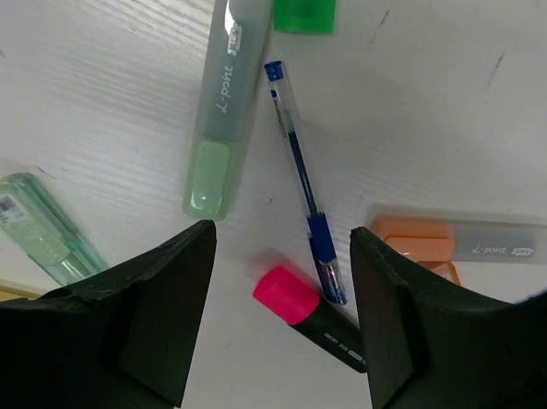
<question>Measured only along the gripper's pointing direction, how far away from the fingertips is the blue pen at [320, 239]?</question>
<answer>approx. 2.7 cm</answer>
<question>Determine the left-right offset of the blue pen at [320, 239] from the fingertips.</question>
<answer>right 2.0 cm</answer>
